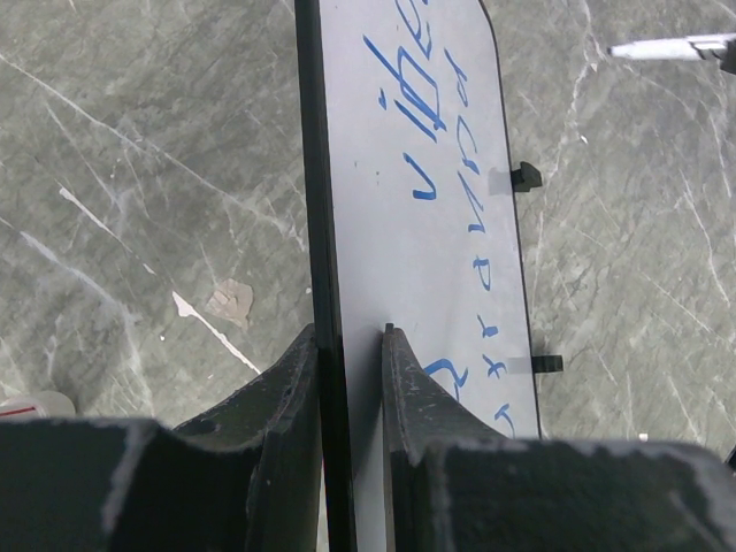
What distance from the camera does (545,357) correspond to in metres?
0.383

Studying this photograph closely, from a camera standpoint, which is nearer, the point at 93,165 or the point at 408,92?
the point at 408,92

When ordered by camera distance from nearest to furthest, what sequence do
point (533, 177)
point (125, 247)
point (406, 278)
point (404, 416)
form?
point (404, 416) < point (406, 278) < point (125, 247) < point (533, 177)

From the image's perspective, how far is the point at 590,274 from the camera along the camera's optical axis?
42.4 centimetres

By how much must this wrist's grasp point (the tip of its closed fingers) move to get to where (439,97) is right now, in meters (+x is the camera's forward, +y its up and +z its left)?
(0.094, 0.106, -0.038)

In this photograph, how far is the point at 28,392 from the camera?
34.2 cm

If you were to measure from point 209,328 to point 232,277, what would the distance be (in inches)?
1.61

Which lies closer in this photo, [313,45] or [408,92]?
[313,45]

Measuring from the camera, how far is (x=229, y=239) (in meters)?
0.379

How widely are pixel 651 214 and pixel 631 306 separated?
3.47 inches

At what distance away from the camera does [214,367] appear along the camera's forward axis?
14.34 inches

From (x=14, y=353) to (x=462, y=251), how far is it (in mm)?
315

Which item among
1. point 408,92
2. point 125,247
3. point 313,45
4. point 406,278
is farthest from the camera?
point 125,247

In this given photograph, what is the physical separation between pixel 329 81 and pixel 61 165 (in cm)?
31.6

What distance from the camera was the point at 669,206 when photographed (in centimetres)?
44.7

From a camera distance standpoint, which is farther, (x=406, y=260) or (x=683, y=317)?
(x=683, y=317)

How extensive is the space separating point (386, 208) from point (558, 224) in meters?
0.306

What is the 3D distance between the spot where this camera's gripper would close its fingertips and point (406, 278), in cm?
3.3

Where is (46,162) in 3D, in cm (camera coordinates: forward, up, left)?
(36.6, 8.3, 23.5)

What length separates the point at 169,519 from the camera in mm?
40

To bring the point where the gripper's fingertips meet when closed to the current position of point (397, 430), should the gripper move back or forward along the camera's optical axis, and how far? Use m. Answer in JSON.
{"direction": "back", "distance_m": 0.072}

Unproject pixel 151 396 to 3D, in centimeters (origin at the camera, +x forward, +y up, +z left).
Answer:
(35.5, -8.6, 15.4)

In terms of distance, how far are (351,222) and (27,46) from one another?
1.246ft

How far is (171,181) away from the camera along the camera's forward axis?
37.8 cm

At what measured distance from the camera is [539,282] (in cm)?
41.5

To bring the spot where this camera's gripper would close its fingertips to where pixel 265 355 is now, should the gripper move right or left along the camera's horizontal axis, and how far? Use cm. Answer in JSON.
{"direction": "left", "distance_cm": 7.3}

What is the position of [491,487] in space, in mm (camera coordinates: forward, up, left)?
(32, -14, -8)
